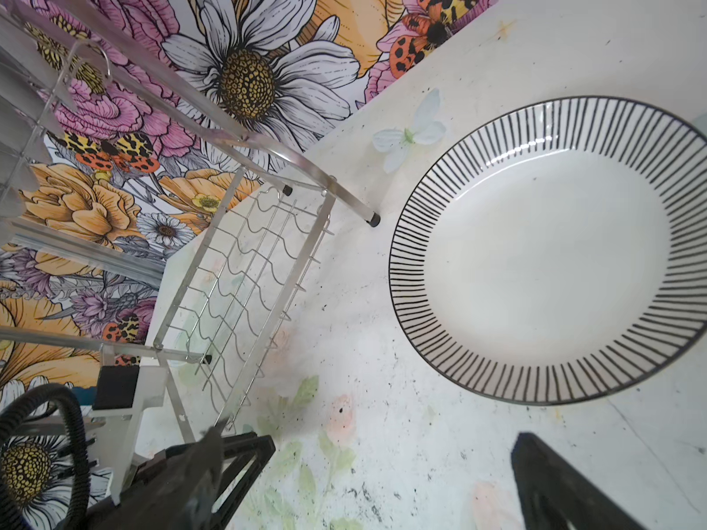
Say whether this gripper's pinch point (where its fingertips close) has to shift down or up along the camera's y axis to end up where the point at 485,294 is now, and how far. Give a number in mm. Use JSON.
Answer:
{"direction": "up", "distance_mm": 32}

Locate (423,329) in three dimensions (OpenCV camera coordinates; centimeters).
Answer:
(5.7, 4.9, 23.1)

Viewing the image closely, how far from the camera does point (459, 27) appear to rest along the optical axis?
0.410 metres

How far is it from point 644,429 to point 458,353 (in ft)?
0.370

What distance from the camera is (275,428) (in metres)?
0.364

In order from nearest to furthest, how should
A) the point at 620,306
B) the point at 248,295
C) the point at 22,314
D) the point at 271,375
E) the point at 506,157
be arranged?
the point at 620,306
the point at 506,157
the point at 271,375
the point at 248,295
the point at 22,314

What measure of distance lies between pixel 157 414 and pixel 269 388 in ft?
1.144

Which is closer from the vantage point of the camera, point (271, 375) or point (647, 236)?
point (647, 236)

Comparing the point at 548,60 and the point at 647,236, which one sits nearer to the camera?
the point at 647,236

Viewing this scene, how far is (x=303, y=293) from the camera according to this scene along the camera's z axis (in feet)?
1.373

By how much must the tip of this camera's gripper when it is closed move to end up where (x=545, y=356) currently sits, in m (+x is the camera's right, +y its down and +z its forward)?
(0.126, 0.002, 0.099)

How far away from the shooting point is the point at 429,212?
275 millimetres

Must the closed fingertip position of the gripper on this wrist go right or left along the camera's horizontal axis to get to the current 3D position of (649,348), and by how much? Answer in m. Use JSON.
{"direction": "right", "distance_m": 0.152}

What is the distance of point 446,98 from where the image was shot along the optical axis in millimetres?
368

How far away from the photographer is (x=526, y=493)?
0.260ft

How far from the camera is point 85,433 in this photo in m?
0.210

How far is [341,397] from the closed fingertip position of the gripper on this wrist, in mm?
238

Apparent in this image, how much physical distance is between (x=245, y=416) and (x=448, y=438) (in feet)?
0.966

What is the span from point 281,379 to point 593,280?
34.7cm

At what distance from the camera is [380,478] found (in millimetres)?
257

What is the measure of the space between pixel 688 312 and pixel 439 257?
158mm

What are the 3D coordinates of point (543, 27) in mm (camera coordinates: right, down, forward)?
(198, -230, 311)

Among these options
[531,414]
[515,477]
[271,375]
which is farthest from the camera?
[271,375]

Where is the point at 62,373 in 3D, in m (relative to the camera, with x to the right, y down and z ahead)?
(-0.646, 0.227, 0.684)

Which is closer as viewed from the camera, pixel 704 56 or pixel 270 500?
pixel 704 56

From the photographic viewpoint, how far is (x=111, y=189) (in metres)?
0.641

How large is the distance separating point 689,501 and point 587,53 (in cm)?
32.7
